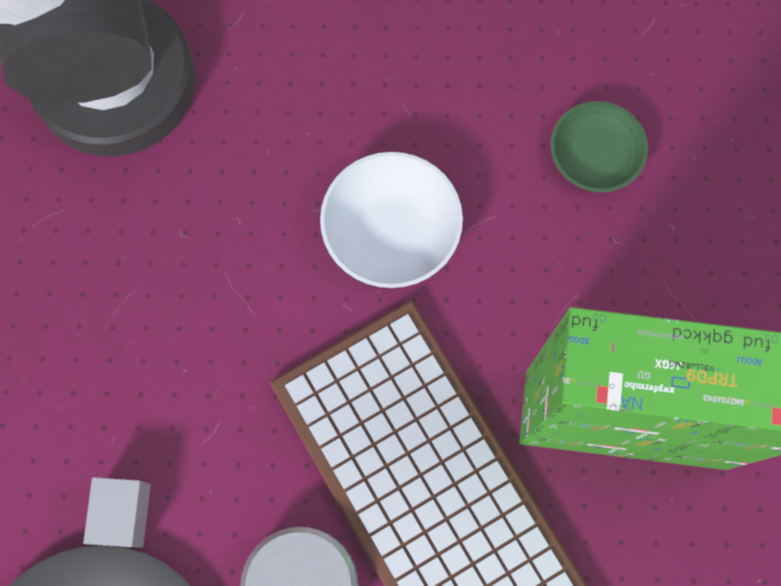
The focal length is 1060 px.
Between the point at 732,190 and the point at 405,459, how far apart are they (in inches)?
13.81

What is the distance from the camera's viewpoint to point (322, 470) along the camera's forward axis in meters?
0.809

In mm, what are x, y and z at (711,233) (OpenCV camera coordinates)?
(262, -48, 866)

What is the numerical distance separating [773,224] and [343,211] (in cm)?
35.2

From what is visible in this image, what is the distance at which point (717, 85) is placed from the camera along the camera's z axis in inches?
35.37

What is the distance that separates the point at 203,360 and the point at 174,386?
0.030 meters

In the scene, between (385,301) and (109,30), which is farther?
(385,301)

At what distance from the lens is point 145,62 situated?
2.518 ft

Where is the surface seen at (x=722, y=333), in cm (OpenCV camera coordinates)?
(19.3, 2.3, 61.8)

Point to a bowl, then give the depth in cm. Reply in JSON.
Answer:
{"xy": [391, 220], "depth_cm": 86.8}

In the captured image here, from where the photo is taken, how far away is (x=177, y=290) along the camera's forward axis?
85.9 centimetres

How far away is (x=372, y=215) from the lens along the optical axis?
2.850ft

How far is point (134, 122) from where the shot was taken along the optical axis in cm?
85.7

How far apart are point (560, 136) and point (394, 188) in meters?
0.144

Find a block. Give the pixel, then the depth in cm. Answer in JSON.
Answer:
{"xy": [117, 513], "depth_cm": 78.1}

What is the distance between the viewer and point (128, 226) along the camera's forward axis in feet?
2.863

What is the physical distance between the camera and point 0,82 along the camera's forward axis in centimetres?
90.5

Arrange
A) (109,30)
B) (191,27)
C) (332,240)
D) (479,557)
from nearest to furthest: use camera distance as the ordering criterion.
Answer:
(109,30) → (479,557) → (332,240) → (191,27)

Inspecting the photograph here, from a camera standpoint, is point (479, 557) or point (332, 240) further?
point (332, 240)
